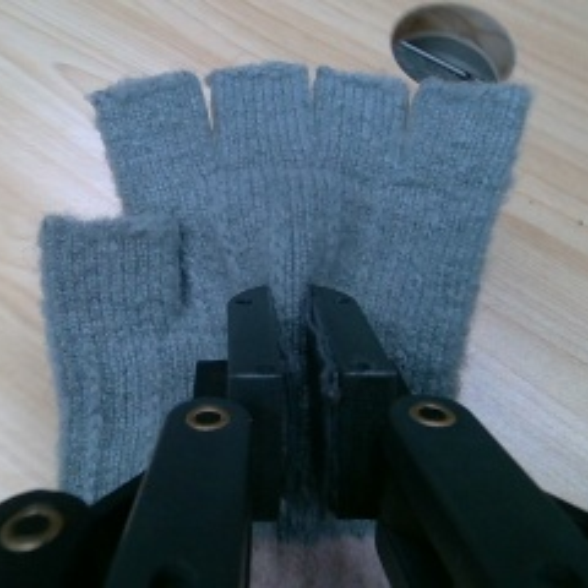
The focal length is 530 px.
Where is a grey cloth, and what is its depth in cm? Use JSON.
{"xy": [336, 184], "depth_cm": 13.6}
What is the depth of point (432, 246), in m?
0.129
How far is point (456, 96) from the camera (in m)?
0.145
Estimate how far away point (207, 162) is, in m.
0.139
